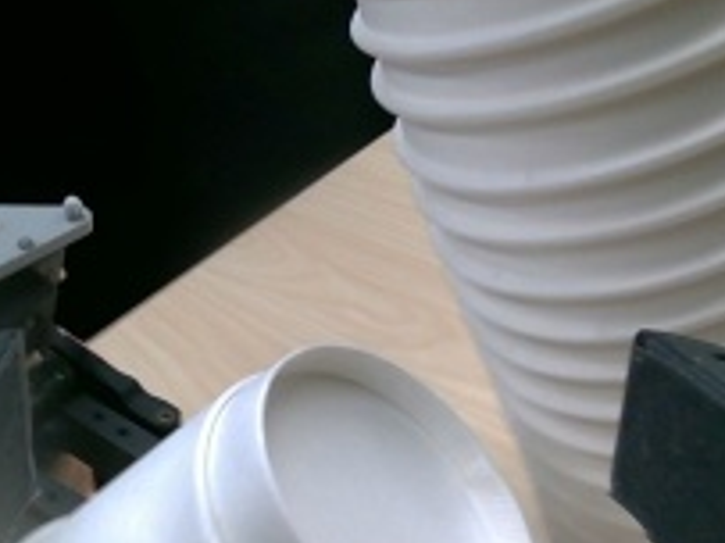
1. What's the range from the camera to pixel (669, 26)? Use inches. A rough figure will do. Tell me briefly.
The distance between the lens and pixel (669, 26) is 5 in.
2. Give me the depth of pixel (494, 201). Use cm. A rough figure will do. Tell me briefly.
The z-distance from the camera to pixel (494, 201) is 16 cm.
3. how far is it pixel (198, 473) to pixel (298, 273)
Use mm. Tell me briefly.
The straight-line distance between pixel (198, 473) and pixel (298, 273) is 404 mm.
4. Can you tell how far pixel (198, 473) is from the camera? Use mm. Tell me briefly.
The depth of pixel (198, 473) is 105 mm.
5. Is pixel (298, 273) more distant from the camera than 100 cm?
No.
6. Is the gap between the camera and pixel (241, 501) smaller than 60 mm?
No.
